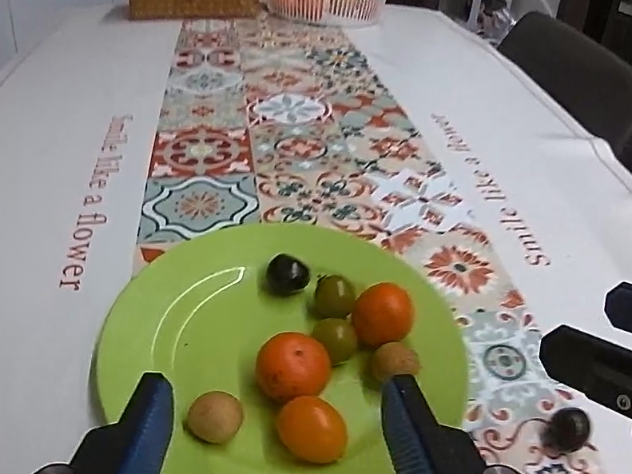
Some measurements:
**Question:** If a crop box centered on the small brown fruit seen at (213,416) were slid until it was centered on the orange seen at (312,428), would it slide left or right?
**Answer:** right

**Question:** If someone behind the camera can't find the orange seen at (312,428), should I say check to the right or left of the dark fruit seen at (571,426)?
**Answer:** left

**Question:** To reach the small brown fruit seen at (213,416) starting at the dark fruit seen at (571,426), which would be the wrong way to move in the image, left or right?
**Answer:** right

